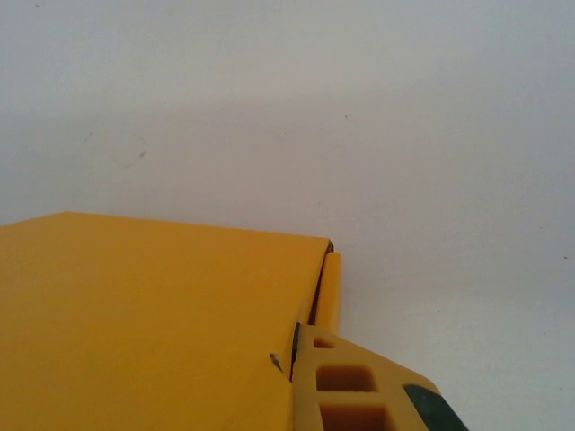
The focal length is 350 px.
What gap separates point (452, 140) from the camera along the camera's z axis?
17.3 cm

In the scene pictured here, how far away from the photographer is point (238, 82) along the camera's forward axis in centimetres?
19.6

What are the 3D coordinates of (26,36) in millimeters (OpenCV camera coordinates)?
(-168, -114, 223)

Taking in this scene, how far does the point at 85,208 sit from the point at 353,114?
15.3cm

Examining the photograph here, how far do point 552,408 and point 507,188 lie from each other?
0.095m

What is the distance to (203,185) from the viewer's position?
0.184 metres

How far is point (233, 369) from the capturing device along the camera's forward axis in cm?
7.0

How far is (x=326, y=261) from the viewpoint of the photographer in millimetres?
154

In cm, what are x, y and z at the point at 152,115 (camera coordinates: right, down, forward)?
(-7.8, -5.6, 19.8)

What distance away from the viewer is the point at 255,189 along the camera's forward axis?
0.180m

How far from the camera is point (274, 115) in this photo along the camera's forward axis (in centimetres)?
18.8

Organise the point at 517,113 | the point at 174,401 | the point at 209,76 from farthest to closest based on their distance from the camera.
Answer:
the point at 209,76 → the point at 517,113 → the point at 174,401

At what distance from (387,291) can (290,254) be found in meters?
0.052

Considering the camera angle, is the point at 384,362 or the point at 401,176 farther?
the point at 401,176

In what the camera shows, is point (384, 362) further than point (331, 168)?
No

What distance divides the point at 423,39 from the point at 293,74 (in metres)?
0.073

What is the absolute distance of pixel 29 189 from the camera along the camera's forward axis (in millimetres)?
197
